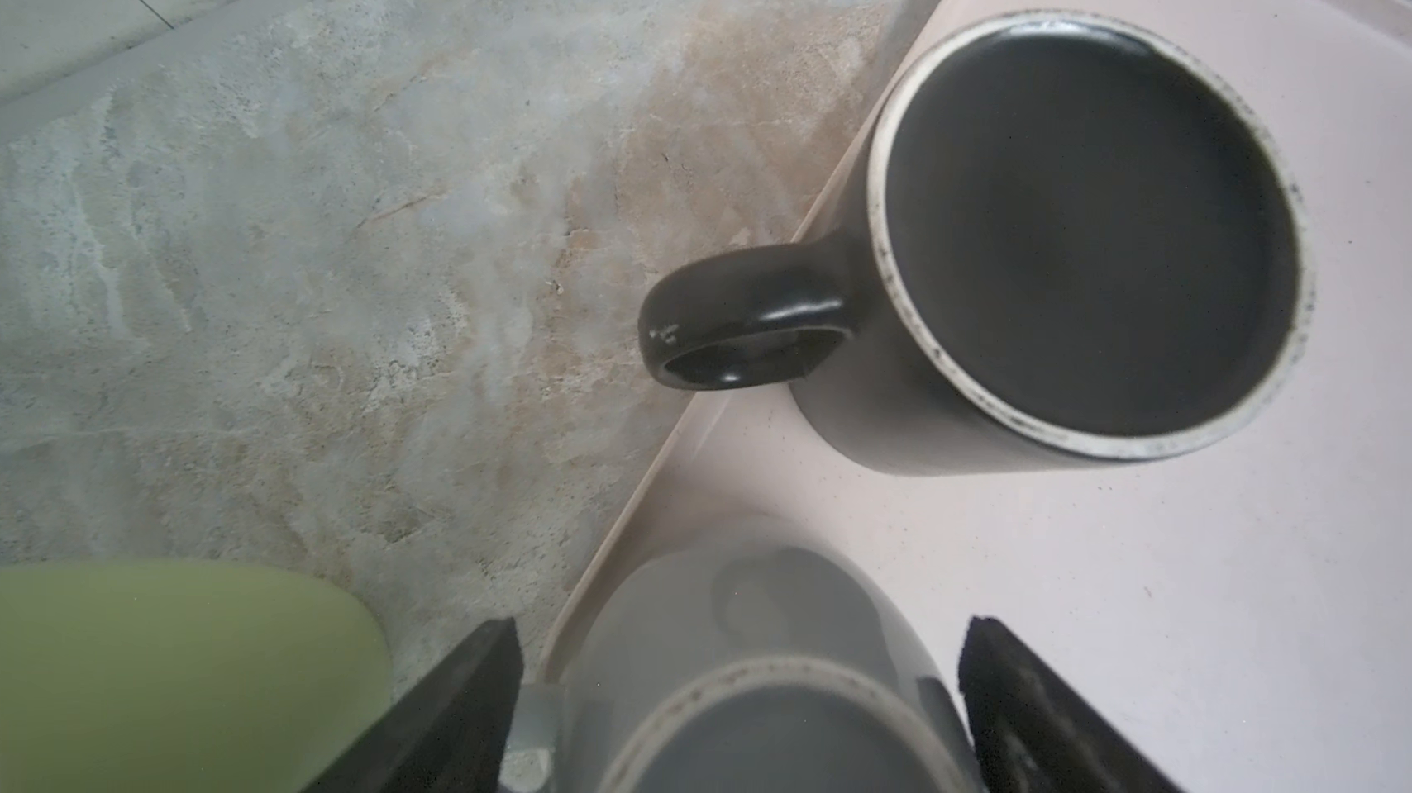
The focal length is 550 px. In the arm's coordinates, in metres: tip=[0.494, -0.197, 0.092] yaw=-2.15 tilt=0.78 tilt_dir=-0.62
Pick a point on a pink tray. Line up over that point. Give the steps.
Pink tray: at (1277, 595)
Going straight down, the gripper lands at: (726, 594)
Error right in the image ~ 0.175 m
Error up in the image ~ -0.001 m
Image right, in the arm's axes = (cos(yaw), sin(yaw)) = (cos(-2.15), sin(-2.15)) = (-0.547, -0.837)
Image up, in the arm's axes = (-sin(yaw), cos(yaw)) = (0.837, -0.547)
Move = error right * image right + error up * image up = 0.175 * (-0.547, -0.837) + (-0.001) * (0.837, -0.547) = (-0.097, -0.146) m
Target = tip + move = (0.494, -0.197) + (-0.097, -0.146) = (0.397, -0.343) m
Distance to move = sqrt((-0.097)**2 + (-0.146)**2) = 0.175 m
Already lined up (within 0.02 m)? 0.175 >= 0.02, so no
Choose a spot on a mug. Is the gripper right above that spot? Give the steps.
Mug: at (1046, 295)
Going straight down, the gripper lands at: (726, 594)
Error right in the image ~ 0.052 m
Error up in the image ~ 0.053 m
Image right, in the arm's axes = (cos(yaw), sin(yaw)) = (cos(-2.15), sin(-2.15)) = (-0.547, -0.837)
Image up, in the arm's axes = (-sin(yaw), cos(yaw)) = (0.837, -0.547)
Move = error right * image right + error up * image up = 0.052 * (-0.547, -0.837) + 0.053 * (0.837, -0.547) = (0.016, -0.073) m
Target = tip + move = (0.494, -0.197) + (0.016, -0.073) = (0.510, -0.270) m
Distance to move = sqrt(0.016**2 + (-0.073)**2) = 0.075 m
Lined up (within 0.02 m)? 0.075 >= 0.02, so no
